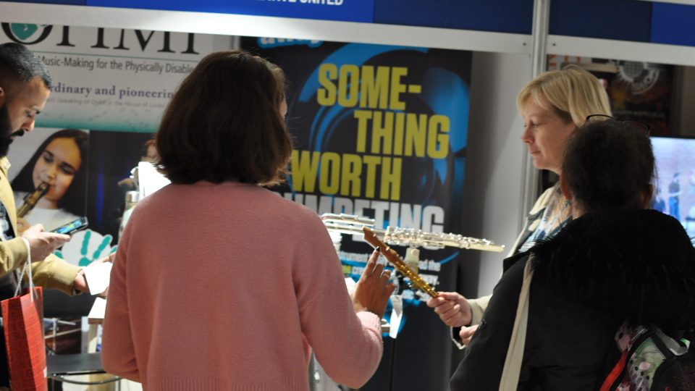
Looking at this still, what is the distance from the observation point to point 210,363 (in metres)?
1.72

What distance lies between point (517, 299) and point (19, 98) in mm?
2078

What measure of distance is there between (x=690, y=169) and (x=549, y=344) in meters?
3.58

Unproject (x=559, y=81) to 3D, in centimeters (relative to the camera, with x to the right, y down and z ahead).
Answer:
(79, -43, 290)

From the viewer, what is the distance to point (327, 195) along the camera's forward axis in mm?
4820

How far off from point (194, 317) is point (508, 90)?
3.38m

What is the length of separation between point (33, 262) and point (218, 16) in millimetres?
1328

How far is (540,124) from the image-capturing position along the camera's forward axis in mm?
2928

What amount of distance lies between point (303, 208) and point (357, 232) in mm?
1704

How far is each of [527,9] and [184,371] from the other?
2.54m

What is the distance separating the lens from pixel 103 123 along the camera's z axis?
4805mm

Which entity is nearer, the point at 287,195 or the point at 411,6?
the point at 411,6

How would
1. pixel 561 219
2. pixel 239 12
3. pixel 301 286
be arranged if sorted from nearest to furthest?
pixel 301 286 → pixel 561 219 → pixel 239 12

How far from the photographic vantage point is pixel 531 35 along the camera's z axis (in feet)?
11.7

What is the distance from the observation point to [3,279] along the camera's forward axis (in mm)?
2832

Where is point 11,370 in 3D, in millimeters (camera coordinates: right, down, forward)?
(-1101, 574, 2537)

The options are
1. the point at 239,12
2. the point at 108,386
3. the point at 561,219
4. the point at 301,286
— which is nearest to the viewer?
the point at 301,286

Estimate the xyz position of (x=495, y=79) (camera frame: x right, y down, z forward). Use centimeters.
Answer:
(95, -74, 494)

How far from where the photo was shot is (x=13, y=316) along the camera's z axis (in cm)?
251

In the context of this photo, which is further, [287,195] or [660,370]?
[287,195]

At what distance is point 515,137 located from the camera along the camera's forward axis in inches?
178

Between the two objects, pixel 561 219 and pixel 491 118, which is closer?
pixel 561 219

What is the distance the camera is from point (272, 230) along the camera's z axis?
1.67 meters
